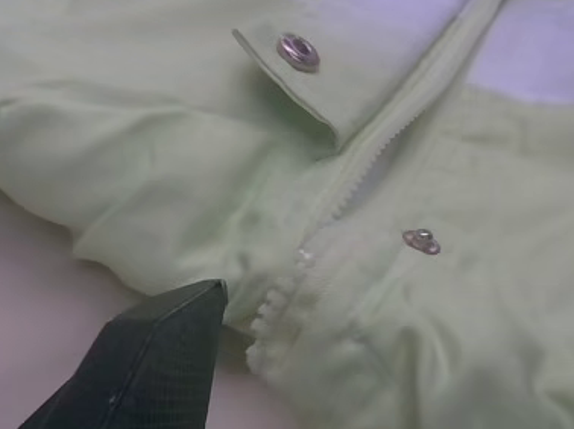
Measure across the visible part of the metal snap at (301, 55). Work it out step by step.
Actual size ~ 1.4 cm
Endpoints: (280, 37), (318, 69)
Size in the image = sqrt((318 - 280)**2 + (69 - 37)**2) = 50 px
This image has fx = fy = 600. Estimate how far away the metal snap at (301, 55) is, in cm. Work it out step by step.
Distance = focal length * actual size / size in the image = 600 * 1.4 / 50 = 16.8 cm
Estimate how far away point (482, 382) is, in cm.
11.4
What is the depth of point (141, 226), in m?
0.140
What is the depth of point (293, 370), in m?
0.122
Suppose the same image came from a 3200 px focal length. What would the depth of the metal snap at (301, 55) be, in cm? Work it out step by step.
Distance = focal length * actual size / size in the image = 3200 * 1.4 / 50 = 89.6 cm
